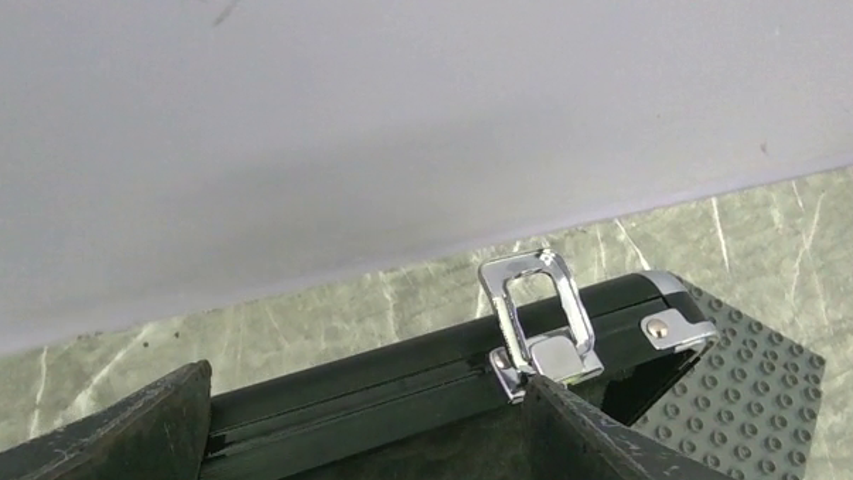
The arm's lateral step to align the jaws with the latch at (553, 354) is 47 mm to the right.
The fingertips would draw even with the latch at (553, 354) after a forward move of 8 mm.
